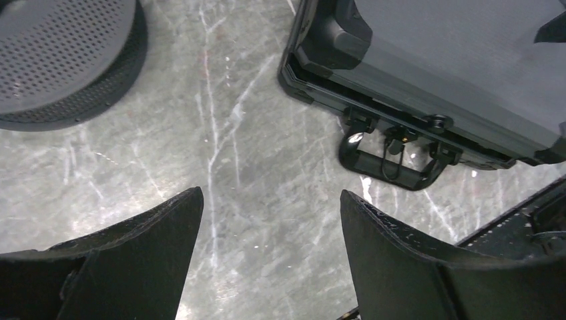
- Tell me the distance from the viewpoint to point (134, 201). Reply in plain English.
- Estimated at 28.2cm.
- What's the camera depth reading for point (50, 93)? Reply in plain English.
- It's roughly 21.2cm from the lens.
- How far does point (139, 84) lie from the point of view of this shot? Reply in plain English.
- It's roughly 29.2cm from the lens.
